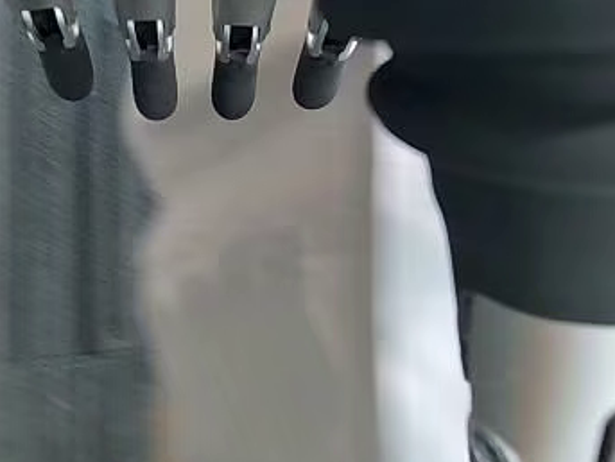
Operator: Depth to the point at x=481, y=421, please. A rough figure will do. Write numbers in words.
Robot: Nine centimetres
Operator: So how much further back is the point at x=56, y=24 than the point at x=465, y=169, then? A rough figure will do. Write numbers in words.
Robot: Six centimetres
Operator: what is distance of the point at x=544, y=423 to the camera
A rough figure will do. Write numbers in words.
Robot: Eight centimetres
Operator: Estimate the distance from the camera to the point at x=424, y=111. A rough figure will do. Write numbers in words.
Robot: Seven centimetres
